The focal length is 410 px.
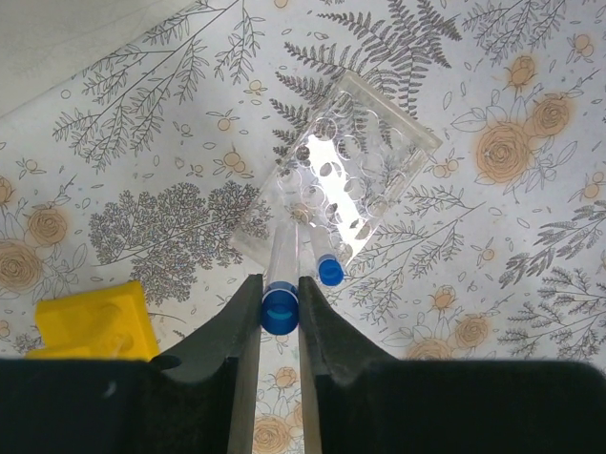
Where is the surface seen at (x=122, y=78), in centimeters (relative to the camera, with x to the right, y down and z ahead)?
(-12.1, -9.9, 27.0)

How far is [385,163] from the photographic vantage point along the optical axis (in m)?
0.297

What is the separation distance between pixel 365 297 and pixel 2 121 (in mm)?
286

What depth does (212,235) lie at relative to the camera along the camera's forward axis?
298mm

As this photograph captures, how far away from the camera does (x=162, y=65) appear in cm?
27.0

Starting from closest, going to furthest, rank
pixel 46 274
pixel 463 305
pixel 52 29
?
pixel 52 29 → pixel 46 274 → pixel 463 305

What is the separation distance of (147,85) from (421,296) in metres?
0.252

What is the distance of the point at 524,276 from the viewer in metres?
0.326

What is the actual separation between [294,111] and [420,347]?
0.685ft

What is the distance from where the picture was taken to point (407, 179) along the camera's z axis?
301 mm

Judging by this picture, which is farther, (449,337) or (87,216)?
(449,337)

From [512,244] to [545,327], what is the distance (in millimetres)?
79

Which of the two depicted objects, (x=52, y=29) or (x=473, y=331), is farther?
(x=473, y=331)

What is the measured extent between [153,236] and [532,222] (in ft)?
0.932

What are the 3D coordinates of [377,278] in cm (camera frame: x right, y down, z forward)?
(5.6, 4.0, 31.6)

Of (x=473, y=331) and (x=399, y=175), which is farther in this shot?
(x=473, y=331)

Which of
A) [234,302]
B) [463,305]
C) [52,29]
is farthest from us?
[463,305]

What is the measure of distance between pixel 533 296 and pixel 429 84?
0.611ft

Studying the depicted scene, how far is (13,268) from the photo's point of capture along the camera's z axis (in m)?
0.290

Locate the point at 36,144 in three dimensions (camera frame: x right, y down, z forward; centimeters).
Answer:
(-18.3, -5.7, 27.4)

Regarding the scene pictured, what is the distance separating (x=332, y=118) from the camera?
0.943 feet

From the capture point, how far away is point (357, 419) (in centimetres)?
4.6

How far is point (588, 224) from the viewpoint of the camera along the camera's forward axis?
321 mm
